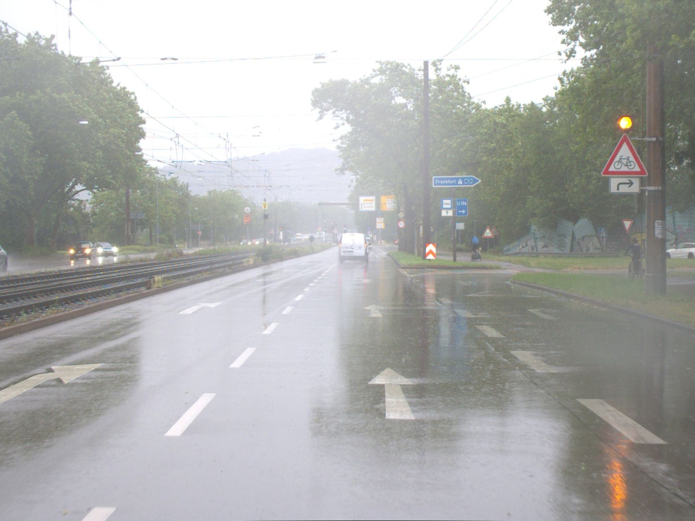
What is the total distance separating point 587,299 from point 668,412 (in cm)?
353

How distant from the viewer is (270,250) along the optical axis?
79626mm

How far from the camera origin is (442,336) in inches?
3054

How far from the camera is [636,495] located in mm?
36230

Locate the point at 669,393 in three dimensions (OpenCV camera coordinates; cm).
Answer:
(784, 321, 3619)

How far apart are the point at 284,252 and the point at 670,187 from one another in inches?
1761

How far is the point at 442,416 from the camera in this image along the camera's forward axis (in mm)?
77215

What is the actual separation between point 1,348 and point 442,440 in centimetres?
5878

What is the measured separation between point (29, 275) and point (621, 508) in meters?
23.8

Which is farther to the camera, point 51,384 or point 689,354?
point 689,354

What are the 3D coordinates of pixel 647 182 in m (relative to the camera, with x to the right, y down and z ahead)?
(7.33, -1.89, 36.25)

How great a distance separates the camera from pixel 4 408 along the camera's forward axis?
13283mm

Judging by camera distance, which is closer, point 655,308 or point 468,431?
point 655,308

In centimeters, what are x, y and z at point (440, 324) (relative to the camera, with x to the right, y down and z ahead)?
(462, 315, 7413)

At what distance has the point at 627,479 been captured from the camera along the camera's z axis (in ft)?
119

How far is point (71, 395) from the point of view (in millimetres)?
14595

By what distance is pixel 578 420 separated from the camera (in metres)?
36.6

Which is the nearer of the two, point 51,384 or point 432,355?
point 51,384

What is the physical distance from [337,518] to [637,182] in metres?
29.1

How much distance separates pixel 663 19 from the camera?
31.5m

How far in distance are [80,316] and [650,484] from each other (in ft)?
53.8

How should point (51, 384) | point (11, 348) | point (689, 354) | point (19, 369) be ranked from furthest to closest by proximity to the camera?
1. point (689, 354)
2. point (11, 348)
3. point (19, 369)
4. point (51, 384)

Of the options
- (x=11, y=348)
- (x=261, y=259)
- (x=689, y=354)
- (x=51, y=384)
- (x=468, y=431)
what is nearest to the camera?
(x=51, y=384)
